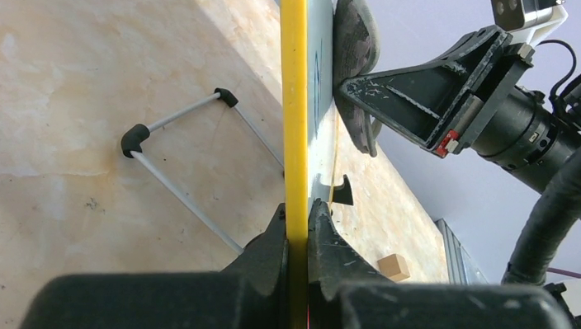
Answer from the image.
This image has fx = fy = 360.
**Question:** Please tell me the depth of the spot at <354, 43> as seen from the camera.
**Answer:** Approximately 26.1 cm.

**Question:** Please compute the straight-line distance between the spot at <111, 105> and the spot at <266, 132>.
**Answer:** Approximately 17.2 cm.

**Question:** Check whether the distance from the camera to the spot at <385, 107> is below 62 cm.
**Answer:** Yes.

